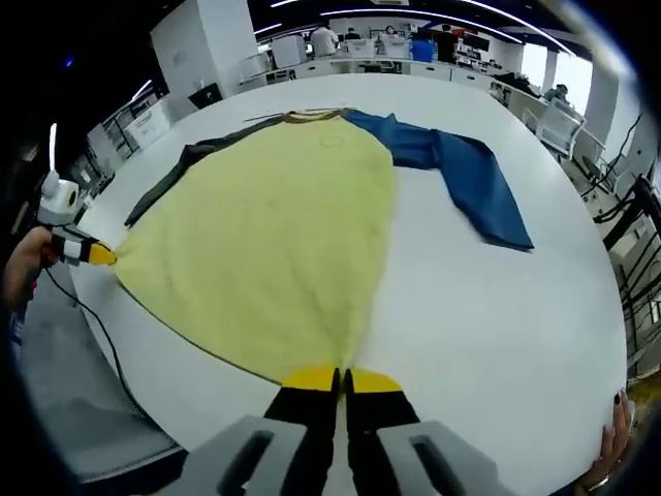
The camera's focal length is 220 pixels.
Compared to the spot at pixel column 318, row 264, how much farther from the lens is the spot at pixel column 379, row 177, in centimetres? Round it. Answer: 5 centimetres.
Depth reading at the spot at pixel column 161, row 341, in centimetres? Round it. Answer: 14 centimetres.
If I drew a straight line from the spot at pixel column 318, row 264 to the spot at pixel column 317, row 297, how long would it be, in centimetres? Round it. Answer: 3 centimetres.
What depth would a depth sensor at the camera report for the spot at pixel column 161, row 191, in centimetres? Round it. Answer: 30 centimetres.
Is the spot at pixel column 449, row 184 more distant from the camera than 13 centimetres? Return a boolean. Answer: True
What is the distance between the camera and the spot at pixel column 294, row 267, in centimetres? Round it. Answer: 17 centimetres.
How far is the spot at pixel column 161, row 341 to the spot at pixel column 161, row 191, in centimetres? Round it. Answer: 32 centimetres.
